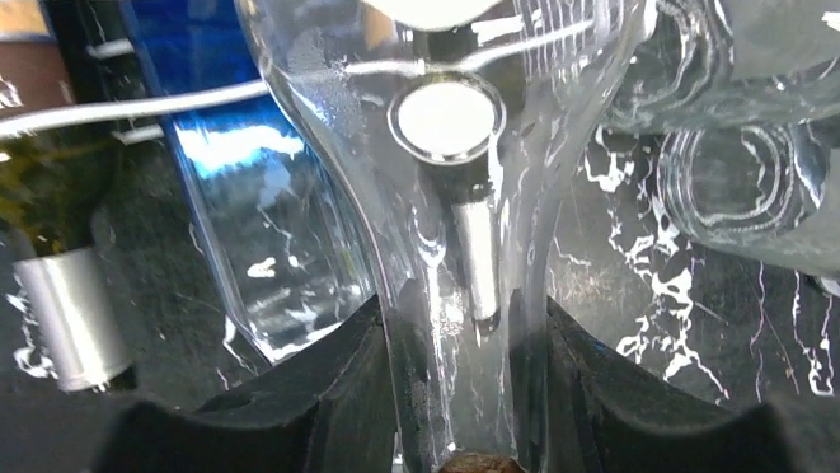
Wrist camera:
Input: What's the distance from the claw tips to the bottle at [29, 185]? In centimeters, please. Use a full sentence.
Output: The gap between the jaw tips and the bottle at [29, 185] is about 19 cm.
